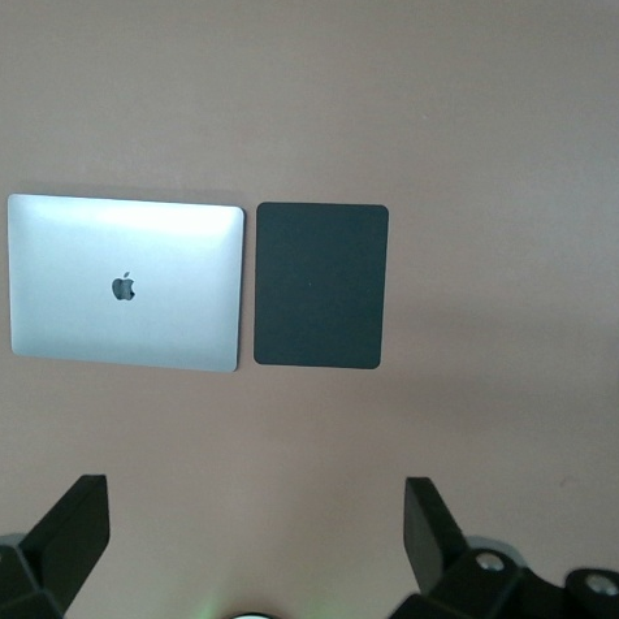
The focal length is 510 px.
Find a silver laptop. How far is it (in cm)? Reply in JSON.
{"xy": [120, 281], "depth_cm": 64.7}
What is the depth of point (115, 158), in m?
0.630
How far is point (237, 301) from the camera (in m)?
0.641
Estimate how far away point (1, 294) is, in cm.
66.4
